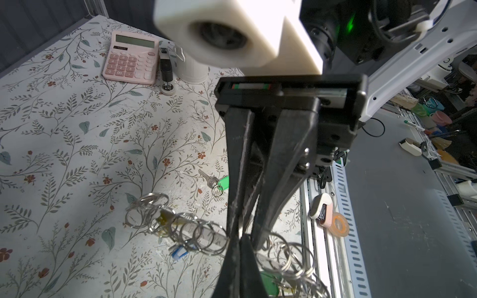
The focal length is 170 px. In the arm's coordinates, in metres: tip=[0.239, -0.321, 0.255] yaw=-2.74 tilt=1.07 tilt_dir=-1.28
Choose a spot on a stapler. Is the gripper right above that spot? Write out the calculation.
Stapler: at (166, 69)
Spot straight below the gripper: (208, 262)
Error right in the picture ~ -0.143 m
Error up in the picture ~ 0.370 m
Picture right, in the arm's axes = (cos(yaw), sin(yaw)) = (cos(-2.74), sin(-2.74)) = (-0.920, -0.391)
Picture up, in the arm's axes = (-sin(yaw), cos(yaw)) = (0.391, -0.920)
Move = error right * picture right + error up * picture up = -0.143 * (-0.920, -0.391) + 0.370 * (0.391, -0.920) = (0.276, -0.284) m
Target = tip + move = (0.239, -0.321) + (0.276, -0.284) = (0.515, -0.605) m
Distance to move = sqrt(0.276**2 + (-0.284)**2) = 0.396 m
Lined up (within 0.02 m)? 0.396 >= 0.02, so no
